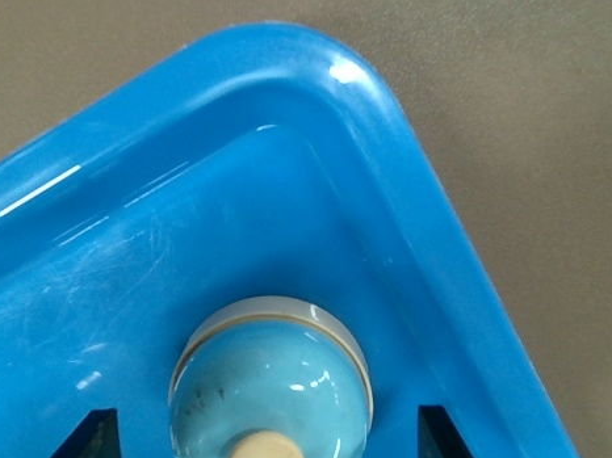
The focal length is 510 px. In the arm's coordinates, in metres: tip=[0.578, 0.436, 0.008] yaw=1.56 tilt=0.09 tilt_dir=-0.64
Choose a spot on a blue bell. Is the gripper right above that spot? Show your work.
Blue bell: at (271, 427)
Going straight down, the gripper lands at: (267, 416)
Error right in the image ≈ 0.005 m
Error up in the image ≈ 0.016 m (measured parallel to the ground, though from here the point appears below the landing spot)
Image right, in the arm's axes = (cos(yaw), sin(yaw)) = (cos(1.56), sin(1.56)) = (0.011, 1.000)
Image up, in the arm's axes = (-sin(yaw), cos(yaw)) = (-1.000, 0.011)
Move = error right * image right + error up * image up = 0.005 * (0.011, 1.000) + 0.016 * (-1.000, 0.011) = (-0.016, 0.005) m
Goal = tip + move = (0.578, 0.436) + (-0.016, 0.005) = (0.562, 0.441) m
Distance to move = sqrt((-0.016)^2 + 0.005^2) = 0.017 m
Lined up (within 0.02 m)? 0.017 < 0.02, so yes
